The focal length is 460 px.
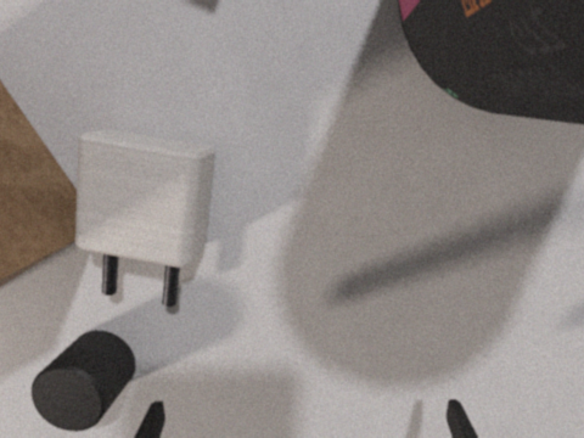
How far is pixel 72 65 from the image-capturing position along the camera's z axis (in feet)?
0.45

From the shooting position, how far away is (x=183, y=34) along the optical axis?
0.429ft

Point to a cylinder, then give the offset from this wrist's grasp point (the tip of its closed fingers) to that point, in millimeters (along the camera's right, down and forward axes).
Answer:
[83, 381], offset (-65, -6, 7)

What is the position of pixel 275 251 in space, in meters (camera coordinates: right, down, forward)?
(-0.005, 0.010, 0.145)

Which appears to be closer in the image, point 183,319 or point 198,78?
point 198,78

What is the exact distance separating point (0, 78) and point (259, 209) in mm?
86

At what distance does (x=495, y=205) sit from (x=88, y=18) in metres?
0.13

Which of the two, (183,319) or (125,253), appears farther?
(183,319)

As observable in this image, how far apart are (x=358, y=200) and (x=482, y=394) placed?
7.7cm

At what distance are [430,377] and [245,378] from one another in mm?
62

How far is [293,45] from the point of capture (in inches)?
5.05

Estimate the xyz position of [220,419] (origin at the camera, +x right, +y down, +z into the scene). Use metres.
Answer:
(-0.025, 0.070, 0.163)

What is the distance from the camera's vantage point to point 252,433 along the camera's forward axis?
163mm

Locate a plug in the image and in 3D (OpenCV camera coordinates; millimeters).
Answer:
(142, 202), at (-40, -4, 125)

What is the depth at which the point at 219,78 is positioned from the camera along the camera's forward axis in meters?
0.13

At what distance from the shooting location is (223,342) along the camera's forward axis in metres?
0.15

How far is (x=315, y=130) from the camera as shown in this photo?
13.4cm

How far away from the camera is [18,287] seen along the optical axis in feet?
0.52
